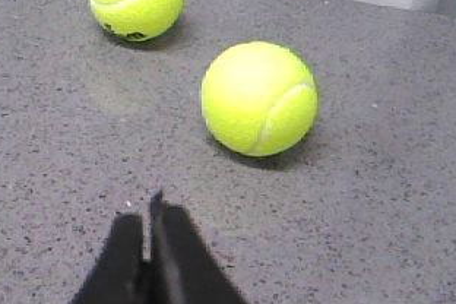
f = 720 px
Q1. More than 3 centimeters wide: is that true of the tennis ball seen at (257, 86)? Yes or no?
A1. Yes

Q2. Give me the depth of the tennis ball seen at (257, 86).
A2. About 0.397 meters

